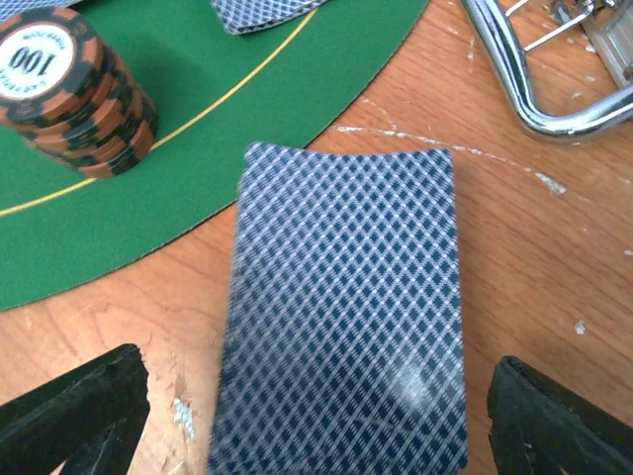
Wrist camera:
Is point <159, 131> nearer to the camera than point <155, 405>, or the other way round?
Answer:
point <155, 405>
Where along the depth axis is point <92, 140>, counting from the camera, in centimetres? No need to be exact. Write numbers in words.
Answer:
twelve centimetres
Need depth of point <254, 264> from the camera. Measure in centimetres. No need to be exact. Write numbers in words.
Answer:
eleven centimetres
